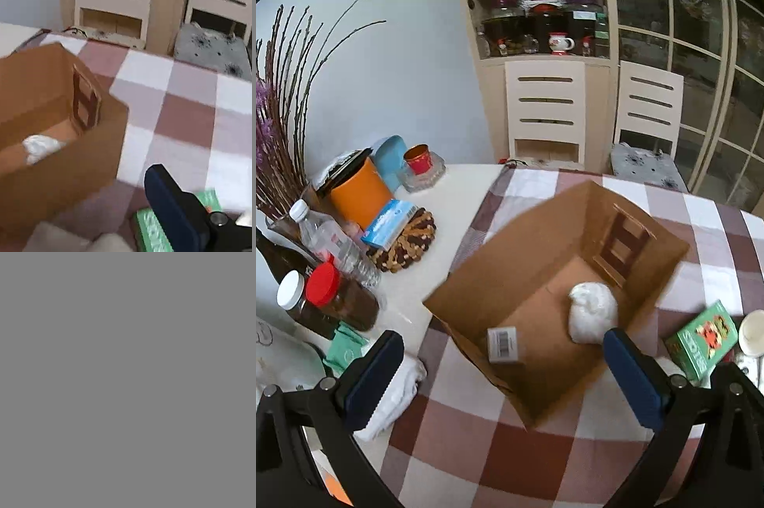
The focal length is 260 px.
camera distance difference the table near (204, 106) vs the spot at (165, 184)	37.8 cm
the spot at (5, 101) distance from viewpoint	31.6 cm
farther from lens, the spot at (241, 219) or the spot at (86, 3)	the spot at (86, 3)
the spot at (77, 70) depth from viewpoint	29.3 cm
